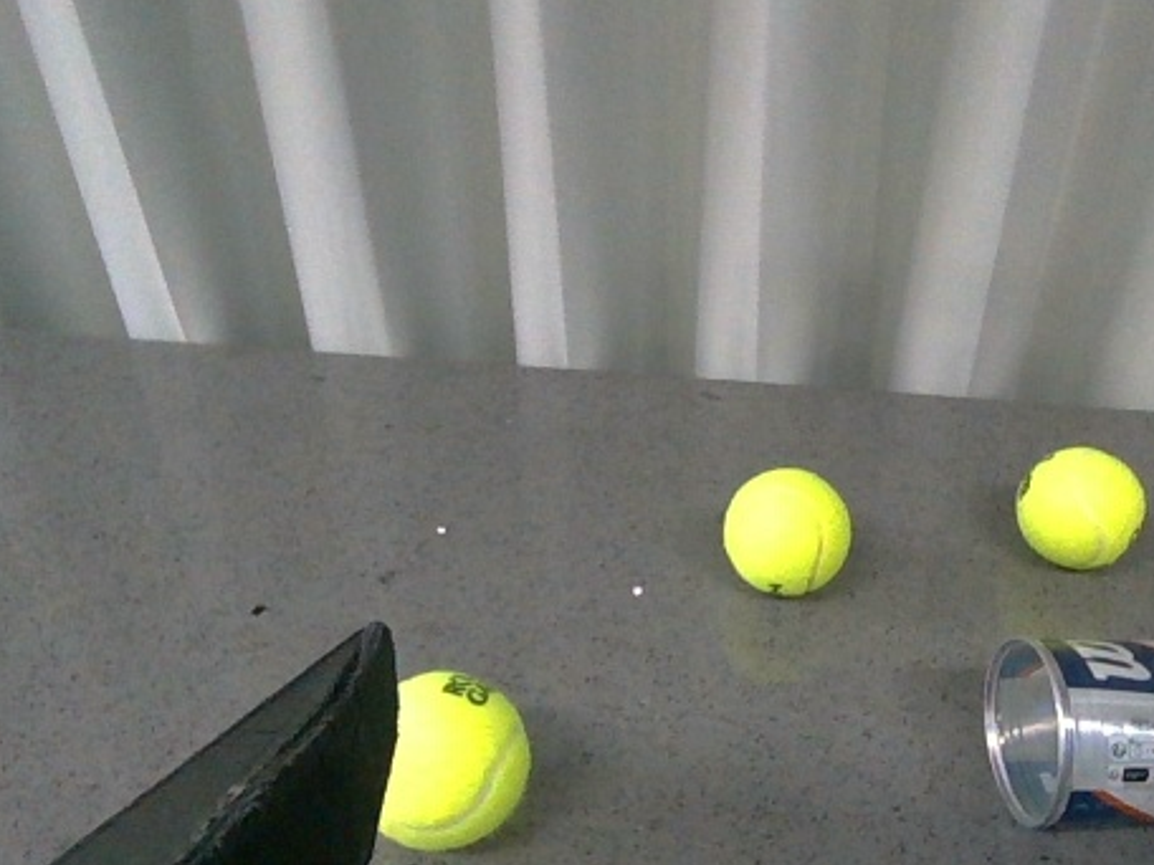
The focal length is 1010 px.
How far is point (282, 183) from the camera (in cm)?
69.8
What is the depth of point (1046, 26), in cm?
60.4
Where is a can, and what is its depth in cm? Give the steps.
Location: (1099, 729)
Endpoints: (1111, 643), (1116, 823)
Size in pixels = sqrt((1116 - 1111)^2 + (823 - 643)^2) = 180 px
Physical size: about 7.0 cm
Depth = focal length * physical size / size in pixels = 1010 * 7.0 / 180 = 39.3 cm
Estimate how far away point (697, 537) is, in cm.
58.1
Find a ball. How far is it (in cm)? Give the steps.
Location: (459, 780)
Endpoints: (447, 849), (471, 679)
Size in pixels = sqrt((471 - 447)^2 + (849 - 679)^2) = 172 px
Physical size: about 6.2 cm
Depth = focal length * physical size / size in pixels = 1010 * 6.2 / 172 = 36.4 cm
